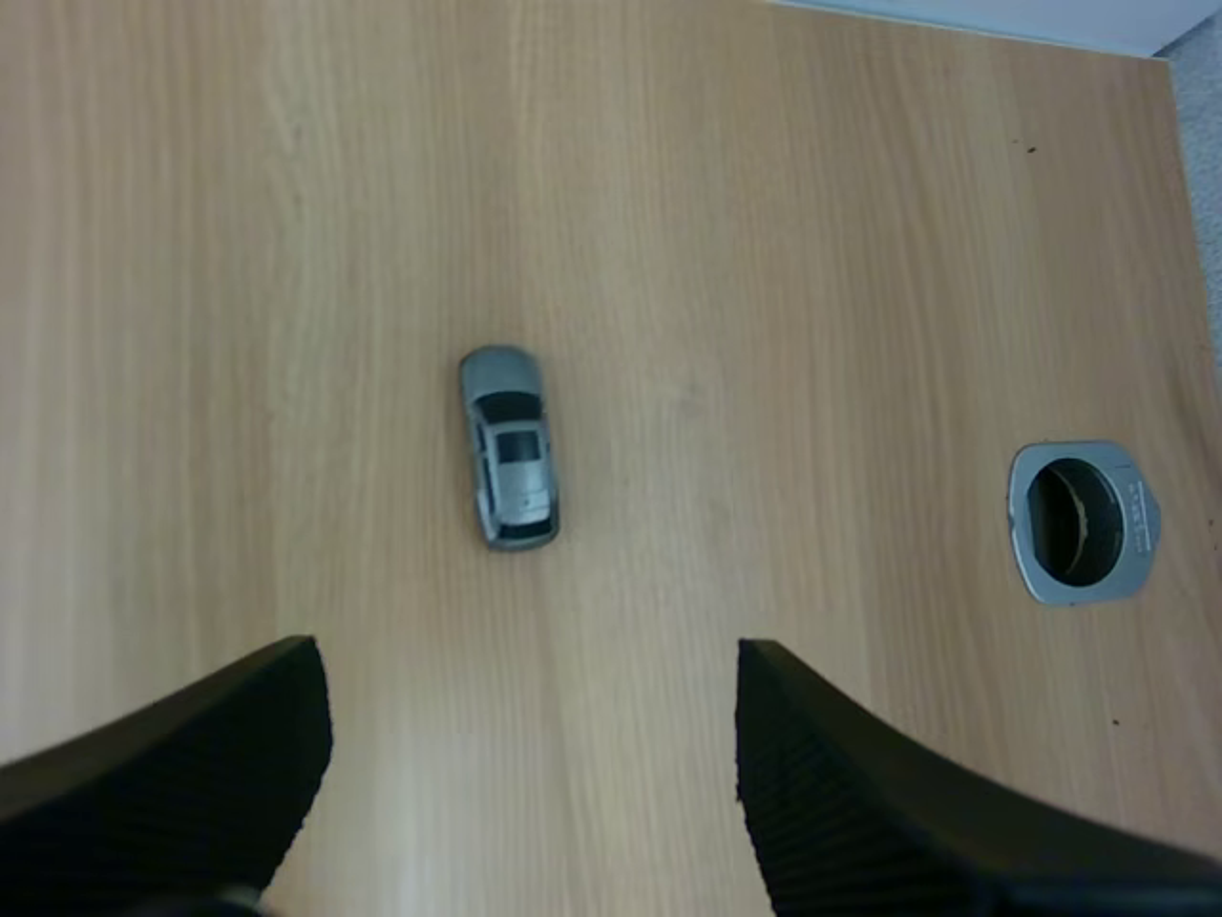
the car depth estimate:
23.9 cm.
physical length of the car:
6.7 cm.
the car_width:
2.4 cm.
